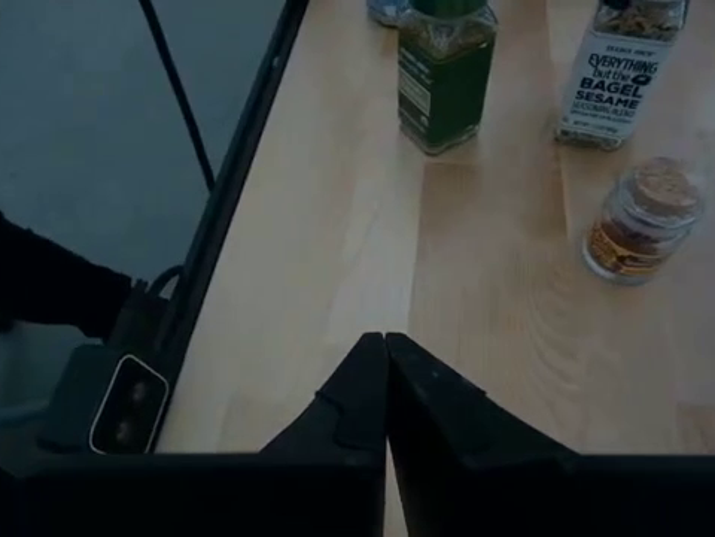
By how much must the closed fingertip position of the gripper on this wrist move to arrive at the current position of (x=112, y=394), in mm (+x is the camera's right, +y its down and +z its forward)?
(-112, 35, 94)

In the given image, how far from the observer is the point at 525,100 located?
0.351 m

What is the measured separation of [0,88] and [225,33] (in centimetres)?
85.9

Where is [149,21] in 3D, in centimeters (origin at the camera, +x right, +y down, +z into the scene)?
(-25.9, -30.6, 58.8)

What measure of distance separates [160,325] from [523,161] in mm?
245

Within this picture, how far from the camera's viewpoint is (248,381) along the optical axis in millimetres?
254

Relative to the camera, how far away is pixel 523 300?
0.267 metres

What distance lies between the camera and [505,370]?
0.247 meters

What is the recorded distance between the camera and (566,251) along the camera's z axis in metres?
0.282

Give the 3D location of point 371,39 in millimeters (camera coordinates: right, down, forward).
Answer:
(11, -191, 405)

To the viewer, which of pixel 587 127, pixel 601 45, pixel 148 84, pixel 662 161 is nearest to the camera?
pixel 662 161

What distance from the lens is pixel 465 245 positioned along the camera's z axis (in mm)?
289

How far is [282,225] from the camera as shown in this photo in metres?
0.307

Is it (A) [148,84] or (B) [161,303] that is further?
(A) [148,84]

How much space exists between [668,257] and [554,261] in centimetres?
5.4

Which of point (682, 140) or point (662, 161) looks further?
point (682, 140)

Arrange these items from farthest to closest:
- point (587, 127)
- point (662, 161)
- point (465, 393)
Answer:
point (587, 127) → point (662, 161) → point (465, 393)

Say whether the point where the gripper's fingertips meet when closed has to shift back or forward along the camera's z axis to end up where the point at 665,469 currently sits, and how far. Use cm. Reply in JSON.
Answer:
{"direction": "back", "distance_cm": 7.4}

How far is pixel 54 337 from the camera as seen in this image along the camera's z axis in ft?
3.614

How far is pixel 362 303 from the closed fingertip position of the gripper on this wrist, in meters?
0.164

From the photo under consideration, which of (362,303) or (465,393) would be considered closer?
(465,393)

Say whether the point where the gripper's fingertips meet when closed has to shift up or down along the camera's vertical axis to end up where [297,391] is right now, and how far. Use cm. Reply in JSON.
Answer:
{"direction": "down", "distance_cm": 4.5}

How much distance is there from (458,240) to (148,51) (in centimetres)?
186.2

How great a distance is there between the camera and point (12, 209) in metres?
1.372

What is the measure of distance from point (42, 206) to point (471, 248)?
4.840ft

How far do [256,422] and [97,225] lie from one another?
1279 mm

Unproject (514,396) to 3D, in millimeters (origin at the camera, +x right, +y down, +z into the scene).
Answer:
(77, 63, 240)
